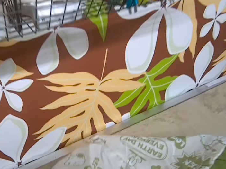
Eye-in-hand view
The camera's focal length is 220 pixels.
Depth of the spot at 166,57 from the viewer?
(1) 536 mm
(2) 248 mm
1
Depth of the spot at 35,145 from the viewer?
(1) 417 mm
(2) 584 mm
1
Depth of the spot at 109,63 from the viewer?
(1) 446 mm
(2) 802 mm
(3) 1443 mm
1
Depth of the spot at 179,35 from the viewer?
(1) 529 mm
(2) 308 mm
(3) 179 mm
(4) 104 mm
1
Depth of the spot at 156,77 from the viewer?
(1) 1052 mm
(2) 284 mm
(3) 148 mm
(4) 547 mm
4
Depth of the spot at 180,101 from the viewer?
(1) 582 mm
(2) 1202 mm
1
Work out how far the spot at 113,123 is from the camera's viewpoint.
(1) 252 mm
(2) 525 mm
2
